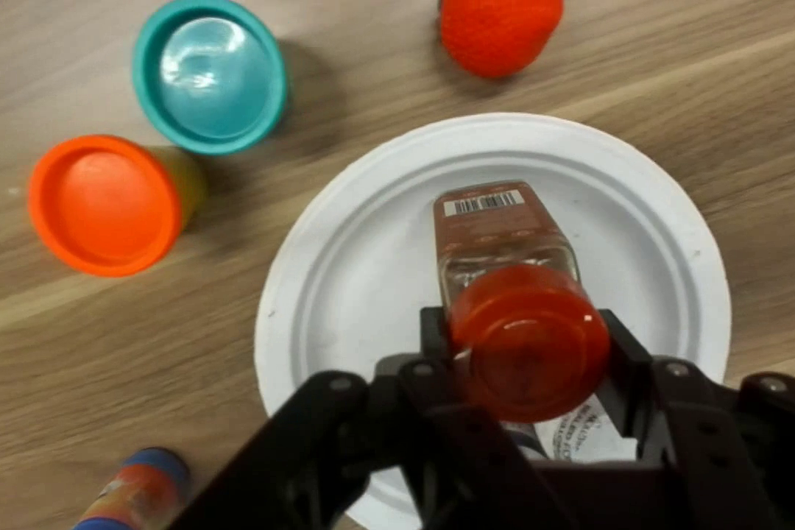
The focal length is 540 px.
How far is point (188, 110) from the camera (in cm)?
19.0
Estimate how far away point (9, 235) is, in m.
0.251
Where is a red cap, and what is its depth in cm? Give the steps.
Pixel: (526, 322)
Edge pixels: (495, 270), (562, 413)
Size in the image = √((562 − 495)² + (413 − 270)²) = 158 px
Actual size ≈ 4.2 cm
Depth = focal length × actual size / size in the image = 540 × 4.2 / 158 = 14.4 cm
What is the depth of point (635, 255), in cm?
25.1
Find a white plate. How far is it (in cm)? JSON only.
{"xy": [350, 285], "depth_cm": 25.7}
